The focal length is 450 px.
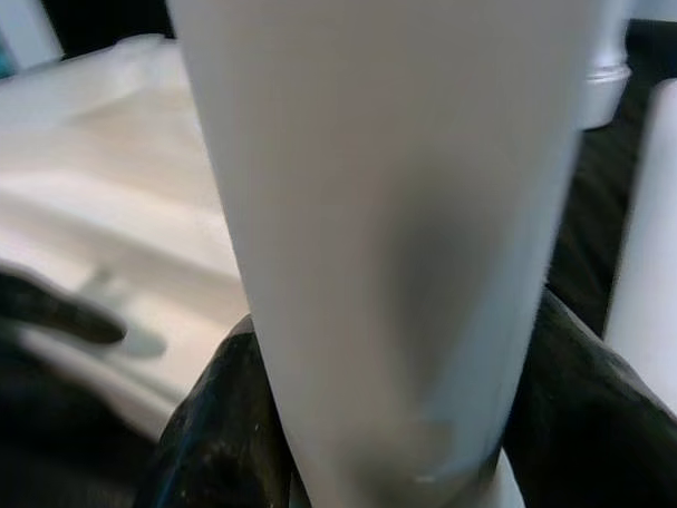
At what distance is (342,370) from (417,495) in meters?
0.023

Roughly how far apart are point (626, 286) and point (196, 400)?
0.196 metres

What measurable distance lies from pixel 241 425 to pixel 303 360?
0.040 feet

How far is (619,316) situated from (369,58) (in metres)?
0.179

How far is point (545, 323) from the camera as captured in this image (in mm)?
66

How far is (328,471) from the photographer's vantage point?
6.3cm

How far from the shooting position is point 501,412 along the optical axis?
0.204 ft

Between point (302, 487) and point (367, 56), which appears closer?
point (367, 56)

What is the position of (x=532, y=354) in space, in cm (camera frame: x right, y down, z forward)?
(2.7, 1.4, 6.2)

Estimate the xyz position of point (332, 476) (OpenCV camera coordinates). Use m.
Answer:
(-0.001, 0.031, 0.063)

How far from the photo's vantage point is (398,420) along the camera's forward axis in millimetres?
56

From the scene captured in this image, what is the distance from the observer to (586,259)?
212 millimetres

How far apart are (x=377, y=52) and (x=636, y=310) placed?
7.26 inches

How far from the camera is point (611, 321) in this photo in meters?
0.179

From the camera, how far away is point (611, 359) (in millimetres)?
61

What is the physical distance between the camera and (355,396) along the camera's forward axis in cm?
5.5

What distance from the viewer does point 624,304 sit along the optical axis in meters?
0.186

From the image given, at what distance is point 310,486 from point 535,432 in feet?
0.109

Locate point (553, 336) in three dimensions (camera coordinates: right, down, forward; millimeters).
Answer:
(30, 12, 63)
